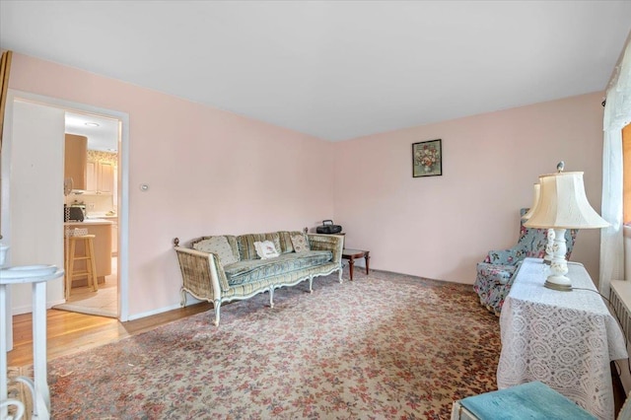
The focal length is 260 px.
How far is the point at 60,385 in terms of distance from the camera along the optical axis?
1738mm

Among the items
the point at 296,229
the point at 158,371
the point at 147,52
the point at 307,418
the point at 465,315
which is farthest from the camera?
the point at 296,229

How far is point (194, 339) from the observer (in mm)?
2365

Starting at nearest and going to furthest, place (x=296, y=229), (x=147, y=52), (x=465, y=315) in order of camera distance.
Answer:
1. (x=147, y=52)
2. (x=465, y=315)
3. (x=296, y=229)

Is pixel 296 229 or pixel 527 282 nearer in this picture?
pixel 527 282

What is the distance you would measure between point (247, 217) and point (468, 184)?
3.41 m

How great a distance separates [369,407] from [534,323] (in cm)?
101

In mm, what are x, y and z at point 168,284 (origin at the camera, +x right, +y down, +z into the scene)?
(-1761, 889, 3109)

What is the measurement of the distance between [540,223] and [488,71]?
1.91m

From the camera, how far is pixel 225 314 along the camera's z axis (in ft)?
9.70

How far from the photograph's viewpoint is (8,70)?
2062mm

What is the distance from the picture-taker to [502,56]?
92.4 inches

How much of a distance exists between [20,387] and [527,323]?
2553 millimetres

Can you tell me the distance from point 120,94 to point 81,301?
2.69 m

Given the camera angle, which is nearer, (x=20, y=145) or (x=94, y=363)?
(x=94, y=363)

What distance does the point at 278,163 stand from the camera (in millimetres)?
4461

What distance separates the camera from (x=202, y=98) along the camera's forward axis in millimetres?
3258

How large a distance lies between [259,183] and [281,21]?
8.37ft

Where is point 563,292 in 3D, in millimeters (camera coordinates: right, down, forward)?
(1379, 458, 1447)

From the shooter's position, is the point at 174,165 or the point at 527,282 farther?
the point at 174,165

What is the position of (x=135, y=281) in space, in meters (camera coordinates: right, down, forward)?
(-1.98, 0.79, 2.86)

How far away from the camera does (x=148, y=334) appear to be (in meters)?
2.46

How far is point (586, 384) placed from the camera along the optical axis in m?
1.14
